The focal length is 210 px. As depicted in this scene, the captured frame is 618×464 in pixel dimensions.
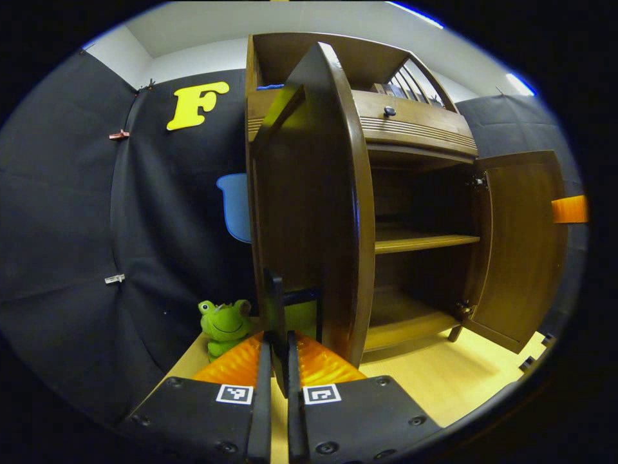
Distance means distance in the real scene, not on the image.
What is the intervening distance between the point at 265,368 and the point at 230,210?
2.432 ft

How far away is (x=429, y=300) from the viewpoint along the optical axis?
2.009ft

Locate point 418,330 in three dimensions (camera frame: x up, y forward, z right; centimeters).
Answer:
(-30.7, 46.1, 32.1)

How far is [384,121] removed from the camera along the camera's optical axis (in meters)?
0.345

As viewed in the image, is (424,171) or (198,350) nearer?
(198,350)

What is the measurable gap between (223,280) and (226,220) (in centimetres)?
28.4

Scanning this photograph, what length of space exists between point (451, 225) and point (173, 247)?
999 mm

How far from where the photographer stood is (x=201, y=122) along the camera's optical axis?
0.674 m

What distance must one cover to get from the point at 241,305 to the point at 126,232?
0.617 metres

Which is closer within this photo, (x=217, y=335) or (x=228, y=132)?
(x=217, y=335)

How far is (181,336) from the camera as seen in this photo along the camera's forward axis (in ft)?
2.466

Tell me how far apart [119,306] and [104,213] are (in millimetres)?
446

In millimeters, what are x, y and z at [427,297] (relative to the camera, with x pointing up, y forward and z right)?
(-260, 628, 439)

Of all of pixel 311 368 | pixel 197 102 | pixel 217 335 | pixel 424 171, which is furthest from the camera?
pixel 197 102

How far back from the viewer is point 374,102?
1.120 feet

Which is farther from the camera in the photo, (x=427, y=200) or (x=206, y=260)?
(x=206, y=260)

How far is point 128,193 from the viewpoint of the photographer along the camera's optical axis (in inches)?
23.50

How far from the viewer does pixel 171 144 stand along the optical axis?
0.652m

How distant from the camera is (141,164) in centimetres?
61.1

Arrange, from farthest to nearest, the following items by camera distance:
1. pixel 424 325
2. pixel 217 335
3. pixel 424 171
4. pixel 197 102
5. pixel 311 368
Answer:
pixel 197 102, pixel 424 171, pixel 424 325, pixel 217 335, pixel 311 368

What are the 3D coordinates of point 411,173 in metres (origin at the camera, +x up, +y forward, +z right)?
(0.234, 0.644, 0.369)

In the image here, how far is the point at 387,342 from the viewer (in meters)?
0.439

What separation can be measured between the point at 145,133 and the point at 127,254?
0.623 meters
